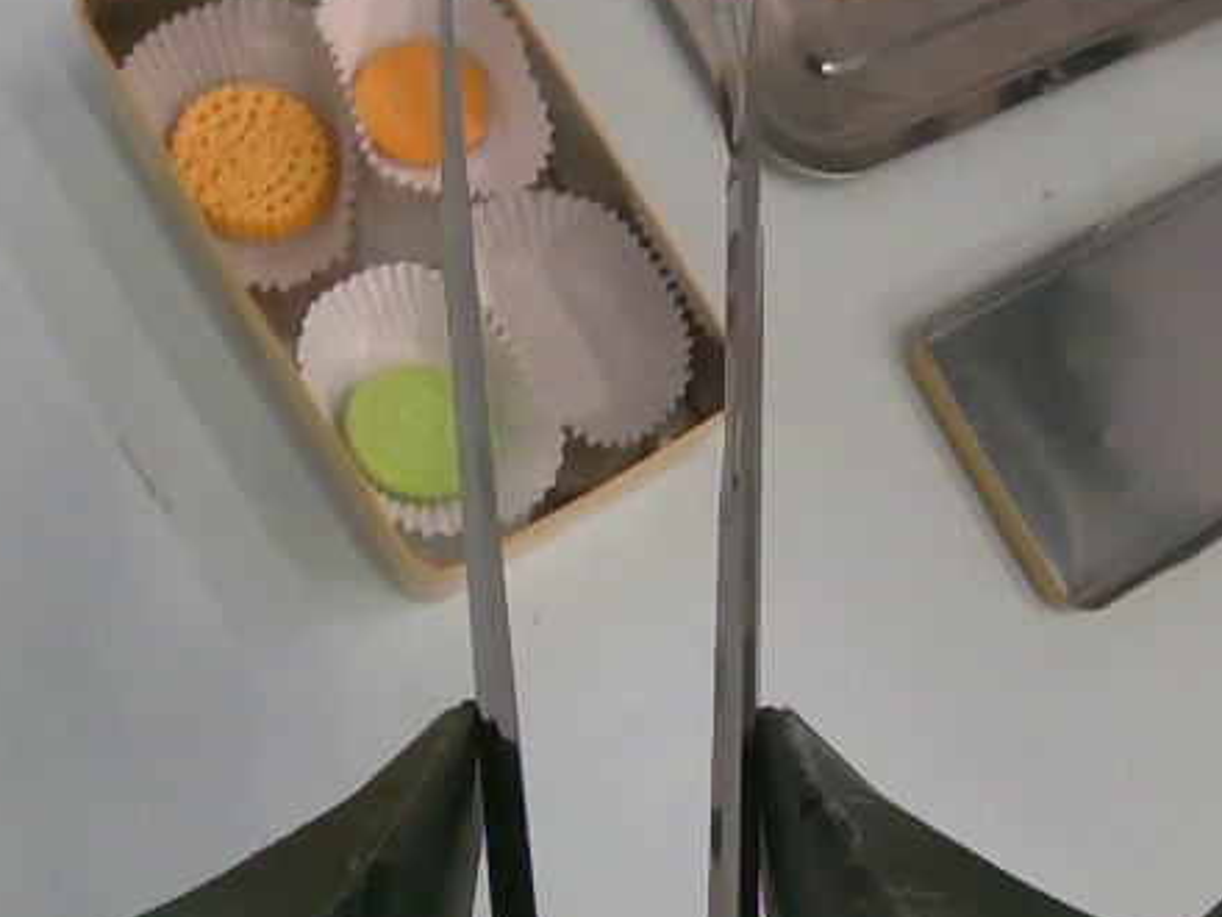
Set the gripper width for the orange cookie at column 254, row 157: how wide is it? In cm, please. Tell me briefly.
The orange cookie at column 254, row 157 measures 4.5 centimeters across.
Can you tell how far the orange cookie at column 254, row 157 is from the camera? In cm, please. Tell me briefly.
The z-distance from the camera to the orange cookie at column 254, row 157 is 32.6 centimeters.
